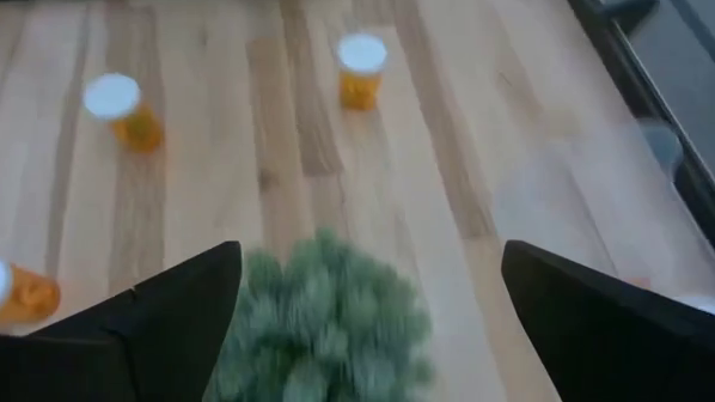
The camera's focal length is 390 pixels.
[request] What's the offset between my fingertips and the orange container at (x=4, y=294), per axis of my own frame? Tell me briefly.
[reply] I'd say 0.238 m left, 0.104 m down and 0.124 m forward.
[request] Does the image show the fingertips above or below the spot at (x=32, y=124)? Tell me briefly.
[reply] In the image, the fingertips are below the spot at (x=32, y=124).
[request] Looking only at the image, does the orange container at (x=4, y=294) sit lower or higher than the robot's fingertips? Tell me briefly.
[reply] In the image, the orange container at (x=4, y=294) appears lower than the robot's fingertips.
